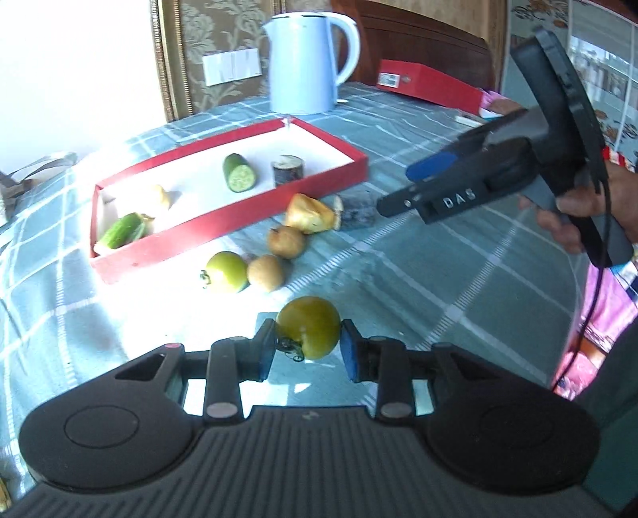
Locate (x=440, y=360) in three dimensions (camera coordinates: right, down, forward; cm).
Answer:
(4.0, 3.3, 8.1)

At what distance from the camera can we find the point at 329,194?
1.079ft

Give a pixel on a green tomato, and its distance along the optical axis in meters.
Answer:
[308,326], 0.134 meters

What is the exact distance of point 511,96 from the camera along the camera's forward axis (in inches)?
95.33

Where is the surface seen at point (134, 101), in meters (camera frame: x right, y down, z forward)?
(-0.459, -0.401, 0.611)

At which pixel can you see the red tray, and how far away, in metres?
(223, 223), 0.267 metres

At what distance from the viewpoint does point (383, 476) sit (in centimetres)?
4.2

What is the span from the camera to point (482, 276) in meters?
0.23

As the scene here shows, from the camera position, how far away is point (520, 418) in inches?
1.86

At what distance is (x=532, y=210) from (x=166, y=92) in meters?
0.80

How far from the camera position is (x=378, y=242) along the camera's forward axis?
269mm

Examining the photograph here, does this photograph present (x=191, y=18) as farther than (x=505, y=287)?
Yes

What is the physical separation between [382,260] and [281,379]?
0.437 feet

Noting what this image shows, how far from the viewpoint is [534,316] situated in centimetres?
19.6

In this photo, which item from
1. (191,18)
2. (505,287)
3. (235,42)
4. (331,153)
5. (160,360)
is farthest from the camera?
(235,42)

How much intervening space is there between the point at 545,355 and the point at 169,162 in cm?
48.0

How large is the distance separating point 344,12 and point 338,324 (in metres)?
1.09

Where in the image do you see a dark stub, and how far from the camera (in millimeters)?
(288, 169), 306 millimeters

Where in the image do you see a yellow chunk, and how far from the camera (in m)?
(311,213), 0.260 m

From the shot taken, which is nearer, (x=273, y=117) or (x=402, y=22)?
(x=273, y=117)

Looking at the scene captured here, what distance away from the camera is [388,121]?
0.54 meters
